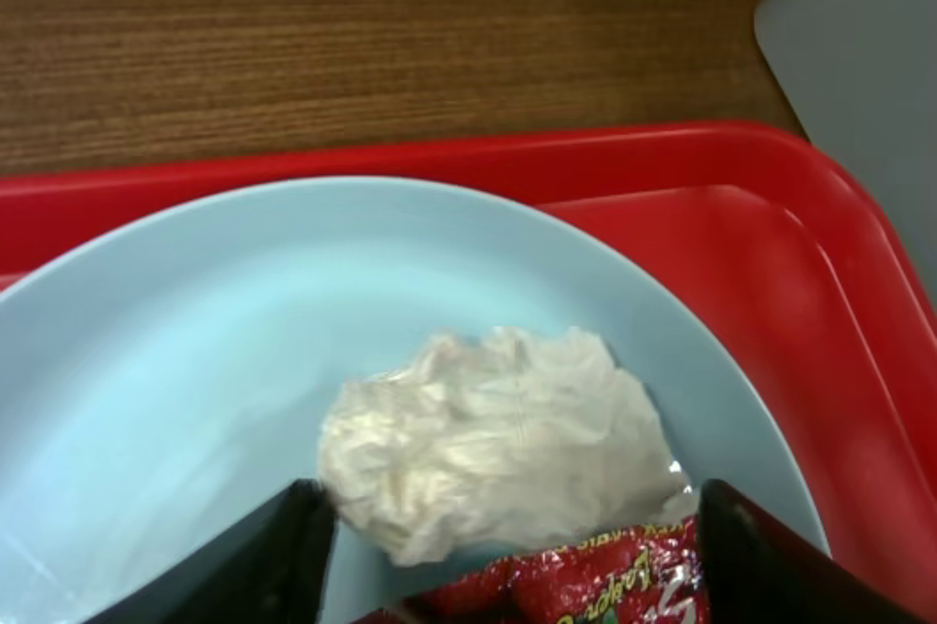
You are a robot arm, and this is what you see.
Q1. vertical offset, wrist-cam image, gripper line to the red tray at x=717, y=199
A rough figure will do. Say it as you would aloud.
A1. Two centimetres up.

Q2. Project the fingertip-to-red tray vector onto the approach axis: how long is it? A rough figure will do. Say it as you would aloud.
A2. Eleven centimetres.

Q3. is the gripper right of the red tray
A3. No.

